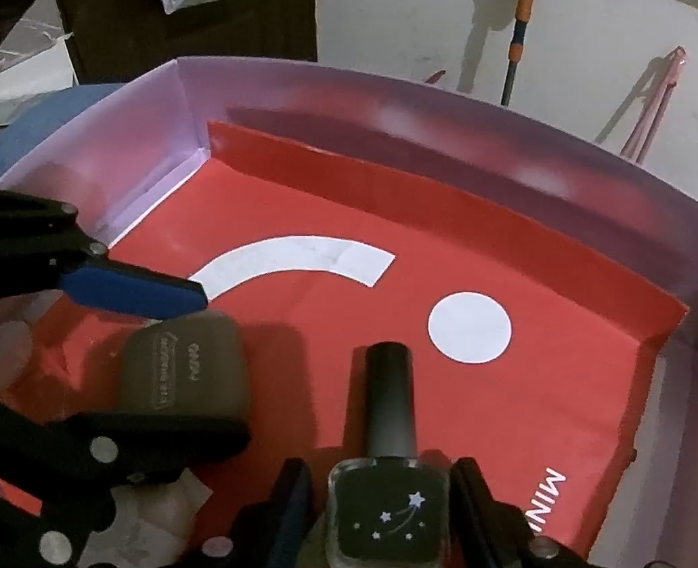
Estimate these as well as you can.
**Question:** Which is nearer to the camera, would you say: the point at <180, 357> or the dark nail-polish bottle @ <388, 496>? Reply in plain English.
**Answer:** The closer one is the dark nail-polish bottle @ <388, 496>.

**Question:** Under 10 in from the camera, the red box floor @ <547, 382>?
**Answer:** Yes

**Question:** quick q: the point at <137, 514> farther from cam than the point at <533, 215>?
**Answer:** No

